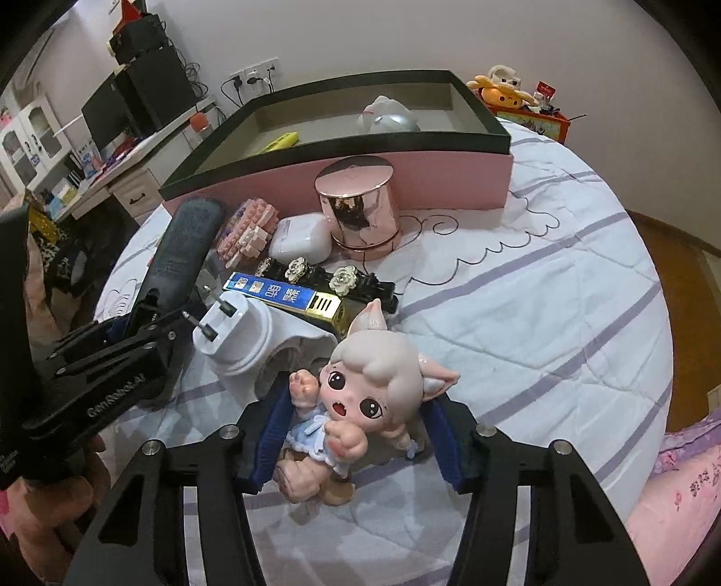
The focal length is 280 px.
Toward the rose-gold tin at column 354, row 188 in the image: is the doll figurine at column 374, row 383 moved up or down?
Up.
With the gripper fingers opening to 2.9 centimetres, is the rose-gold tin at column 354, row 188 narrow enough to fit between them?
No.
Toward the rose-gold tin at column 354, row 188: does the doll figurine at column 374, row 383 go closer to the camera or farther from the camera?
Farther.
